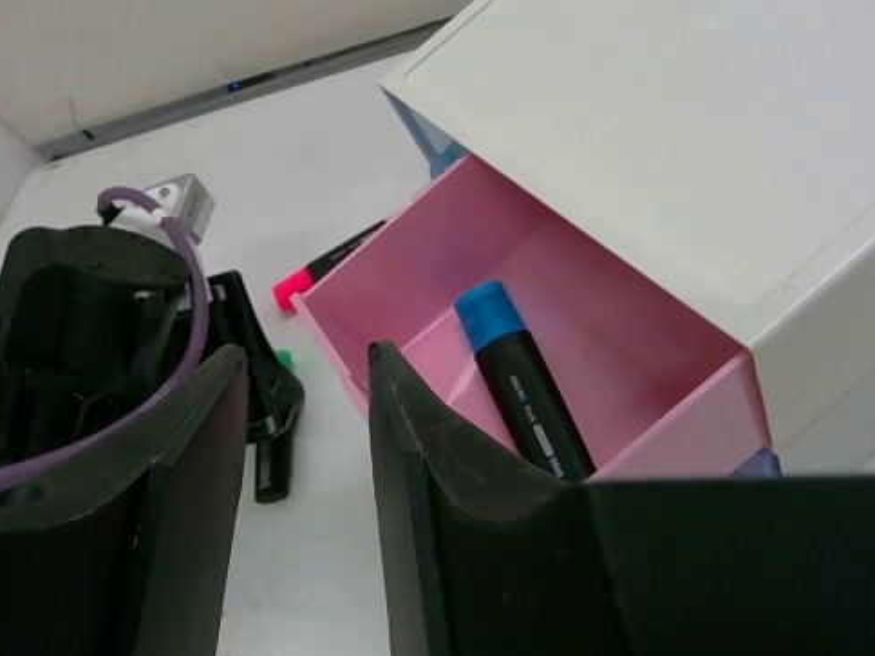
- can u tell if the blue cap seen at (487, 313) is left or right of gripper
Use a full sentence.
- The side of the gripper that the blue cap seen at (487, 313) is on is the right.
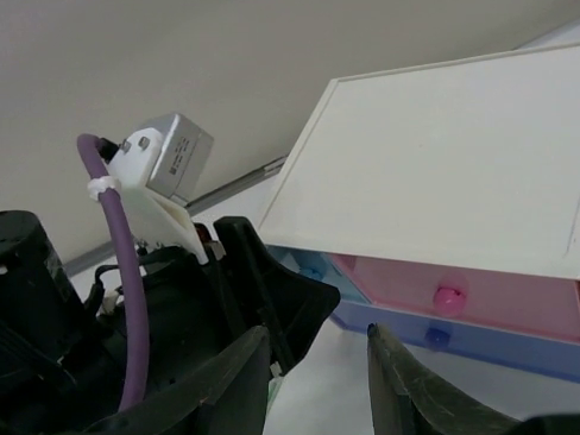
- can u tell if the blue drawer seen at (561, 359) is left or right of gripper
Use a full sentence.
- The side of the gripper that the blue drawer seen at (561, 359) is on is the right.
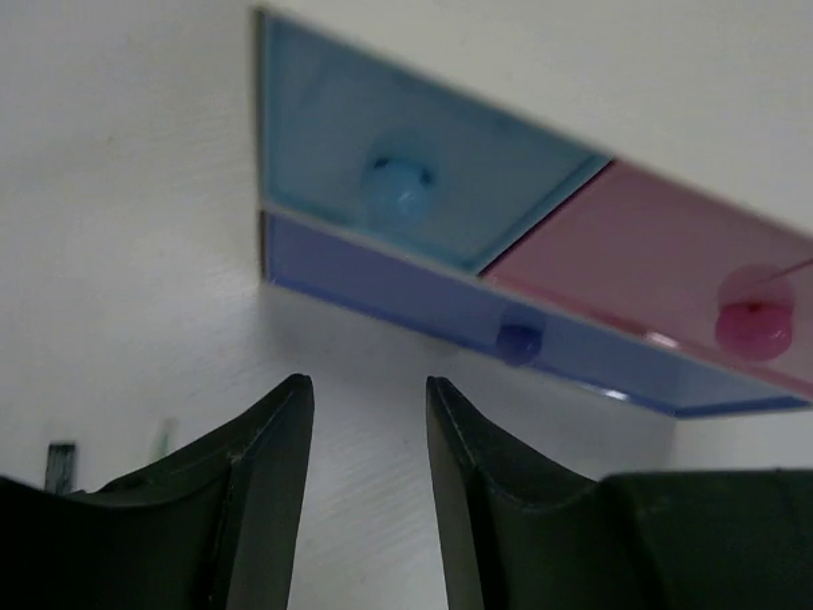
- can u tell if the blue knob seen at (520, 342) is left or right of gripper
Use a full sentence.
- The side of the gripper that the blue knob seen at (520, 342) is on is the right.
